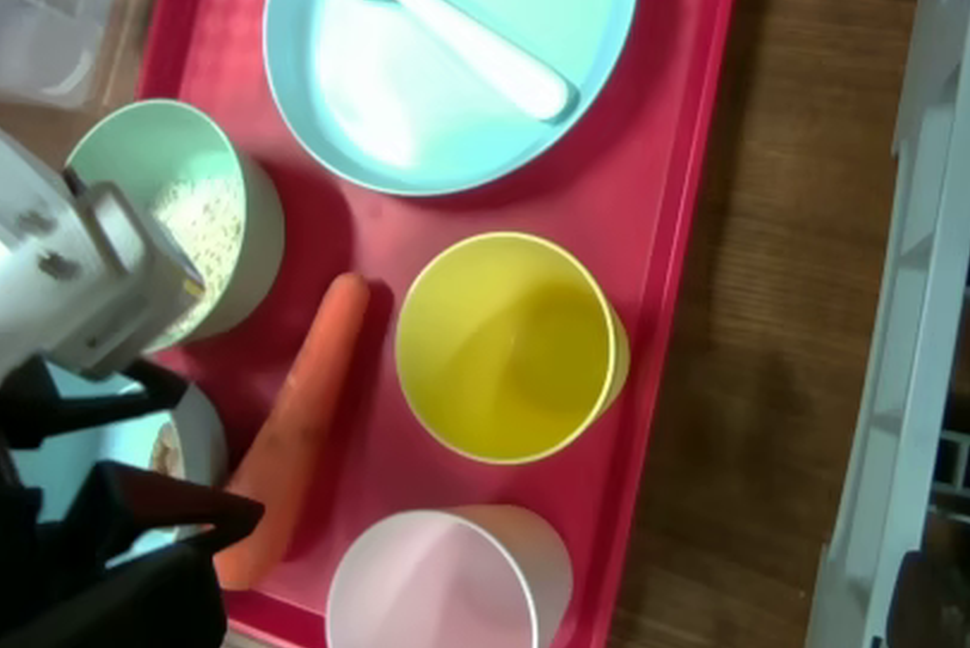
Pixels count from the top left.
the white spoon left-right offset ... 4.9 cm to the left.
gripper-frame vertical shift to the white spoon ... 3.7 cm up.
